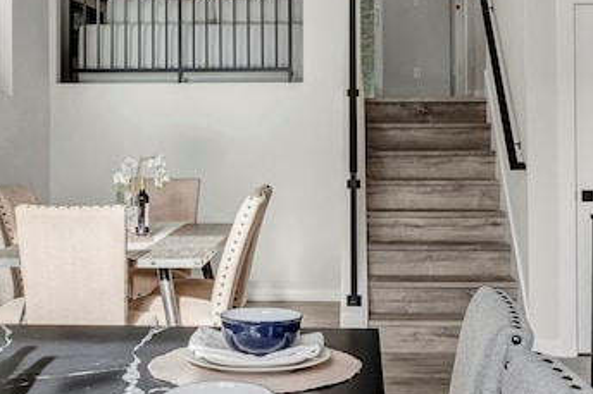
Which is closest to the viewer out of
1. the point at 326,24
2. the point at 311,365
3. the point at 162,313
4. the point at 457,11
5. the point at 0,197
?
the point at 311,365

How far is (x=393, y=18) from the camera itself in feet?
30.4

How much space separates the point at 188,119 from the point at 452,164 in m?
2.04

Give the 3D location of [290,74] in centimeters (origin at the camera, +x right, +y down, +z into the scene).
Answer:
(-5, -97, 652)

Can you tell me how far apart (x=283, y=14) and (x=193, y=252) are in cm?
347

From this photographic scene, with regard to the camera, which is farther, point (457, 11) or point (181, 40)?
point (457, 11)

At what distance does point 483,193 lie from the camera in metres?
5.74

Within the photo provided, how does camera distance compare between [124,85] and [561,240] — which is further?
[124,85]

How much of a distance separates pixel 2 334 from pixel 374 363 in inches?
33.8

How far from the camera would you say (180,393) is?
4.07 feet

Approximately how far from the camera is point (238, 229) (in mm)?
3551

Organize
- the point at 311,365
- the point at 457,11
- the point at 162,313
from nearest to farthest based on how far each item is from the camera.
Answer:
the point at 311,365 → the point at 162,313 → the point at 457,11

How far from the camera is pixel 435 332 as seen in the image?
481 cm

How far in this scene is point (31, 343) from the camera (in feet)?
6.06

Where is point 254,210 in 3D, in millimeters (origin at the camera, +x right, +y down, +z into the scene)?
(-181, 58, 3589)

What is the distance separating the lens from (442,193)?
577 cm

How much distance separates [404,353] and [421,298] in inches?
14.6

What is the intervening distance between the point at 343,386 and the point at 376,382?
0.07 meters

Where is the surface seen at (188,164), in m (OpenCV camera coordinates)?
(-0.83, -0.26, 6.44)

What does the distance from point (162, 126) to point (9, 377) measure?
16.2 ft

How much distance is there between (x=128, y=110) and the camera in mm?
6410

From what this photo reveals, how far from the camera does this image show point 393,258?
5275 millimetres

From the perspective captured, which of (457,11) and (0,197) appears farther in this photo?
(457,11)
